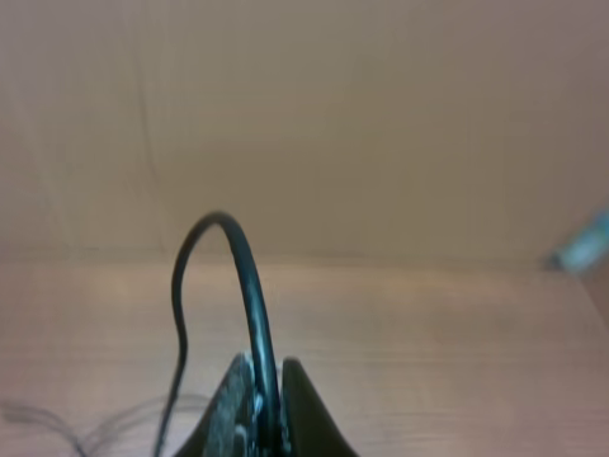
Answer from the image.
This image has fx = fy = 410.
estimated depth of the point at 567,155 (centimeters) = 58.8
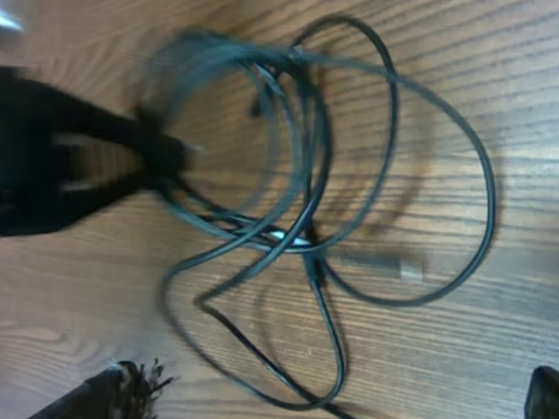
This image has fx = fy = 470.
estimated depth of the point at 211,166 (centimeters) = 37.6
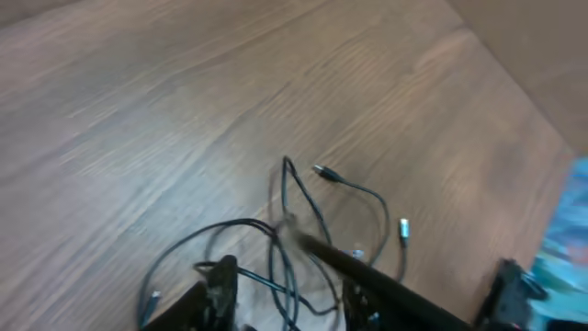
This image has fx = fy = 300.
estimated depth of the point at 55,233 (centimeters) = 32.2
